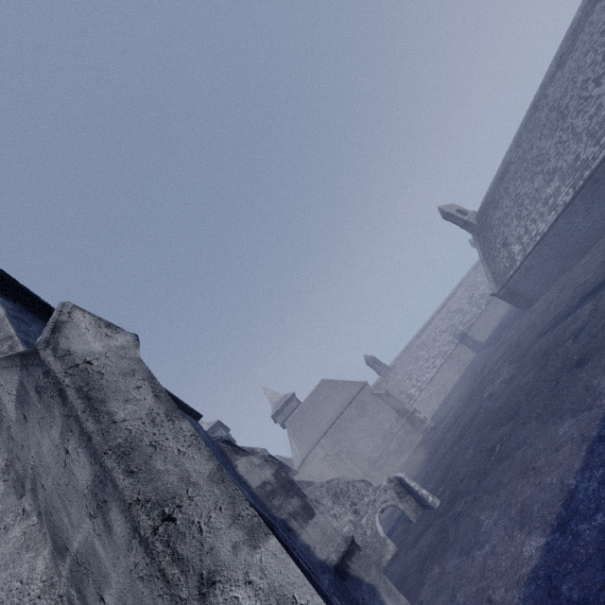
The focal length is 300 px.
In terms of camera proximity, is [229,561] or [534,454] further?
[534,454]

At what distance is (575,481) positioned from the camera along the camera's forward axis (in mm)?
5949

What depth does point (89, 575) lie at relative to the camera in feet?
5.72

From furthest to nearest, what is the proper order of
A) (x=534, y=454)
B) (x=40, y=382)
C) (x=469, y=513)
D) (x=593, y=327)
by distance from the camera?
(x=593, y=327) > (x=469, y=513) > (x=534, y=454) > (x=40, y=382)

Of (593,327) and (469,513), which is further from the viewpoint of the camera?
(593,327)

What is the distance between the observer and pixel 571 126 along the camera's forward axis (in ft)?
65.1

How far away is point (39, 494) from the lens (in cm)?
220

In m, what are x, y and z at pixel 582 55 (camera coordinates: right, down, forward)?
(17.60, -15.53, 19.00)

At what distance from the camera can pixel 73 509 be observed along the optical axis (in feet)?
5.99

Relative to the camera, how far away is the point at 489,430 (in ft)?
43.6

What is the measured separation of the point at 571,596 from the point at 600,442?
10.1ft

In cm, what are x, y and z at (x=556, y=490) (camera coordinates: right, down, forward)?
(528, 390, 629)

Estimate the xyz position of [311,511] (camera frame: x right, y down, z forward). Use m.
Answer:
(0.24, 5.53, 7.99)

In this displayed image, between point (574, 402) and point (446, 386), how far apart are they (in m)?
37.8

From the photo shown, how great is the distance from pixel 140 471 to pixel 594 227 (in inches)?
1119

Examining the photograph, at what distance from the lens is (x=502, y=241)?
1103 inches

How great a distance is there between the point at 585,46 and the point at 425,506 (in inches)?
1115

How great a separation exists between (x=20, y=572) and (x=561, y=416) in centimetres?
1099

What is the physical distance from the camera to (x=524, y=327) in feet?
76.4

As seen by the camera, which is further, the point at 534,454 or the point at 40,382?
the point at 534,454

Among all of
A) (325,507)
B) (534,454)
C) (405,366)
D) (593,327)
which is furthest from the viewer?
(405,366)

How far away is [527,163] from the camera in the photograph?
957 inches

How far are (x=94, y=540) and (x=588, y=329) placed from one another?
14.7m
